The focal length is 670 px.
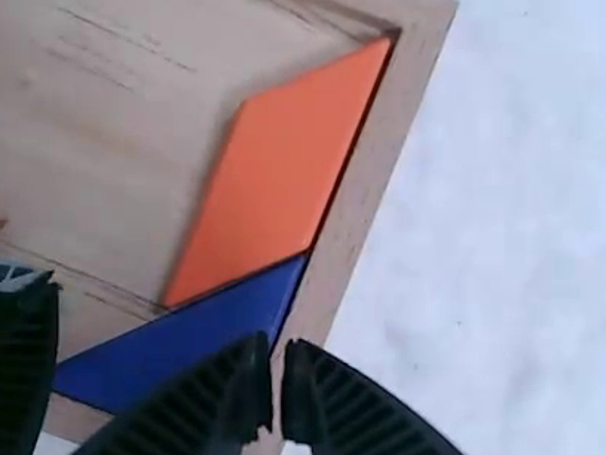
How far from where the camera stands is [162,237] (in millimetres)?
156

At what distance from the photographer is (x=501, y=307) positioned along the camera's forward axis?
15.7 centimetres

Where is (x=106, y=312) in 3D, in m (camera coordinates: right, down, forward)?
(-0.046, 0.020, 0.157)

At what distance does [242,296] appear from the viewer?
0.484 feet

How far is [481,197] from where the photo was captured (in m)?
0.157

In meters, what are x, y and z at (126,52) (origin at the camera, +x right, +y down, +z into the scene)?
(-0.040, -0.040, 0.155)

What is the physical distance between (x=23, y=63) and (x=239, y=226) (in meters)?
0.063

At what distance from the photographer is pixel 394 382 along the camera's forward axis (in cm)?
15.8

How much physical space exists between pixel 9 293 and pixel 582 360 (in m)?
0.129

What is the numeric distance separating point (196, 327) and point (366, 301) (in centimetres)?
4.0

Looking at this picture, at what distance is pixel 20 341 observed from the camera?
0.422 ft

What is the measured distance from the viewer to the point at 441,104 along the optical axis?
6.15 inches

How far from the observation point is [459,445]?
15.8 cm

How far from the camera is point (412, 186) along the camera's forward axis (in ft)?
0.514

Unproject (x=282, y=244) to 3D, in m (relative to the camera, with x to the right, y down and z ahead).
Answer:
(-0.004, 0.004, 0.147)

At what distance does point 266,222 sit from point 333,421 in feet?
0.183

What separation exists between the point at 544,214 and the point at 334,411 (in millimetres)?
80
